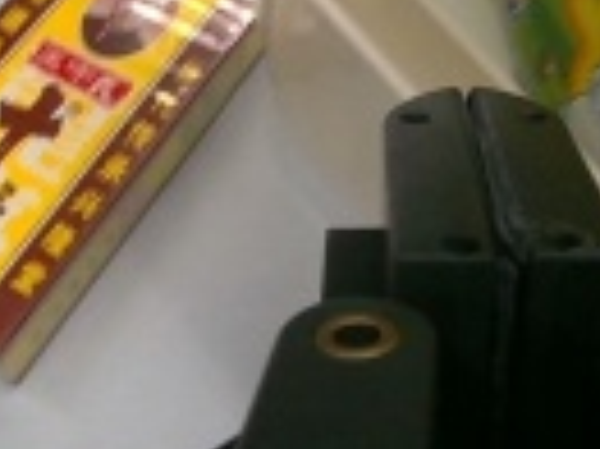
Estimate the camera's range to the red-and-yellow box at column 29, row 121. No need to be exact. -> About 25 centimetres.
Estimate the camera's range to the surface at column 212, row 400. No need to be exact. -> About 25 centimetres.
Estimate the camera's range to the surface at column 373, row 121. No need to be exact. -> About 21 centimetres.
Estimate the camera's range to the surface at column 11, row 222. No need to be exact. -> About 24 centimetres.
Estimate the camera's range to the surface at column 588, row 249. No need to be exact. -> About 8 centimetres.
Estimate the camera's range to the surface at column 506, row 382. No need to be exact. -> About 8 centimetres.
